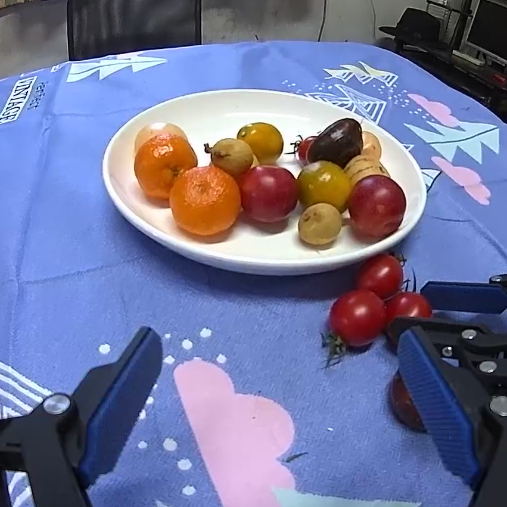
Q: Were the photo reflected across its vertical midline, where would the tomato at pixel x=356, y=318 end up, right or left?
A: left
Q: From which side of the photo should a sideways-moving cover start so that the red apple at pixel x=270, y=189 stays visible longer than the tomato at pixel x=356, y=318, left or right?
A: right
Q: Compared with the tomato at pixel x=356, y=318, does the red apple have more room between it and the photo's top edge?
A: no
